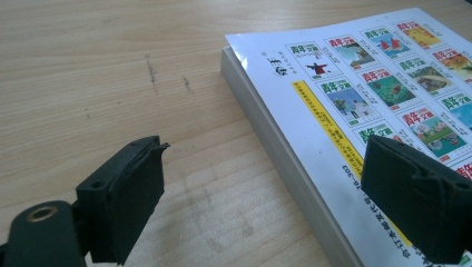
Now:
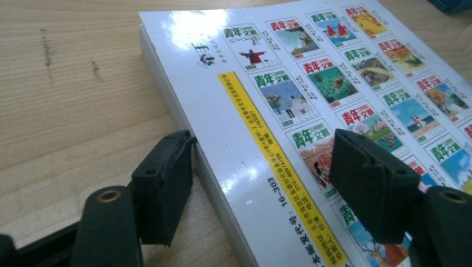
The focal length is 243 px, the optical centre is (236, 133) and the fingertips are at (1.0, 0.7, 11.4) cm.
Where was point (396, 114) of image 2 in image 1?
[457, 116]
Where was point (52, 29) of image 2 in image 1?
[153, 55]
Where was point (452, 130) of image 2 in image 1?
out of view
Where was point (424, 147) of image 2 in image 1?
out of view
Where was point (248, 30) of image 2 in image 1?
[311, 47]
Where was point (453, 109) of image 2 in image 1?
out of view
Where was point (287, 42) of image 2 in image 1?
[345, 56]
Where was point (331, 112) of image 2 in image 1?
[391, 114]
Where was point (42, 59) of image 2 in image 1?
[149, 77]
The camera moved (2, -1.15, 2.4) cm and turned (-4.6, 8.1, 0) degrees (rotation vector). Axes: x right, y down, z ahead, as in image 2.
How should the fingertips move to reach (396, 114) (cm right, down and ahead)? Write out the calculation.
Same point in image 1: (457, 116)
Lens distortion: small
With the camera's turn undone = (457, 116) rotated by (4.6, -8.1, 0) degrees = (403, 99)
Shift in y = 99 - 114 = -15 px
Pixels from centre = 99 - 133 = -34 px
Depth = (focal length · move down - pixels from centre · move ahead) / shift = (243 · (-1.15) - (-34) · 2.4) / (-15) = (-279.45 - (-81.6)) / (-15) = -197.85 / (-15) = 13.2 cm
Right of the camera ≈ 8.9 cm
Down from the camera ≈ -1.1 cm
From the fingertips = (right, down, depth) - fingertips = (8.9, -1.1, 13.2) - (1.0, 0.7, 11.4) = (7.9, -1.8, 1.8) cm
Between the fingers? no
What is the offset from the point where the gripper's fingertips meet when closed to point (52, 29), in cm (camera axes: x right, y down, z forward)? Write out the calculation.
Same point in image 1: (153, 55)
Lens distortion: small
With the camera's turn undone = (153, 55) rotated by (4.6, -8.1, 0) degrees = (109, 27)
Shift in x = 109 - 52 = 57 px
Pixels from centre = 109 - 236 = -127 px
Depth = (focal length · move right - pixels from centre · move ahead) / shift = (243 · 2 - (-127) · 2.4) / 57 = (486 - (-304.8)) / 57 = 790.8 / 57 = 13.9 cm
Right of the camera = (x - centre x) · depth / focal length = (52 - 236) · 13.9 / 243 = -10.5 cm
Down from the camera = (y - centre y) · depth / focal length = (29 - 133) · 13.9 / 243 = -5.9 cm
From the fingertips = (right, down, depth) - fingertips = (-10.5, -5.9, 13.9) - (1.0, 0.7, 11.4) = (-11.5, -6.6, 2.5) cm
Between the fingers? no
